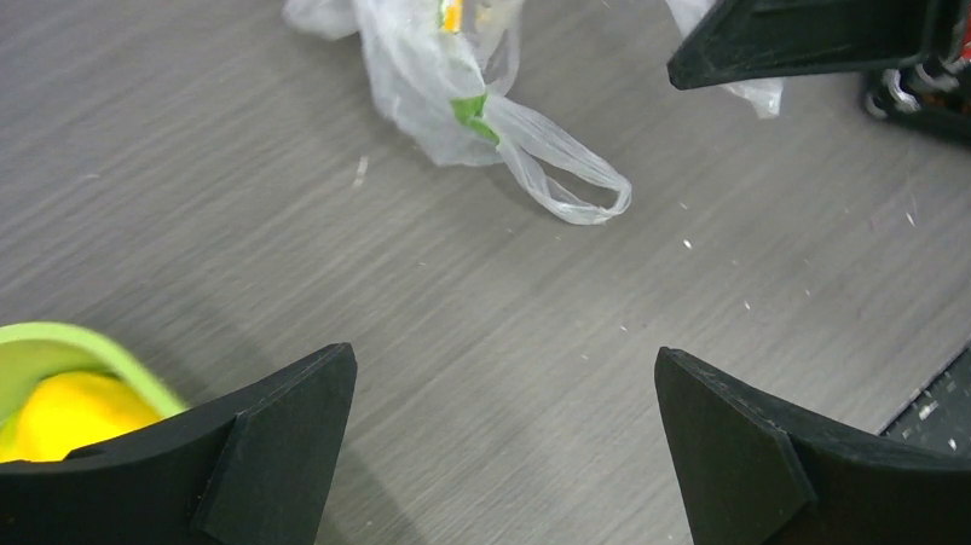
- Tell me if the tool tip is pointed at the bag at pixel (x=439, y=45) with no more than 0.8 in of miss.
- no
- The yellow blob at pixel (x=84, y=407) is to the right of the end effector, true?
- no
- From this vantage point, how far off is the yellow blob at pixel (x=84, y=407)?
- about 10.7 in
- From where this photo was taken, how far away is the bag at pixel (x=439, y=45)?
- about 10.8 in
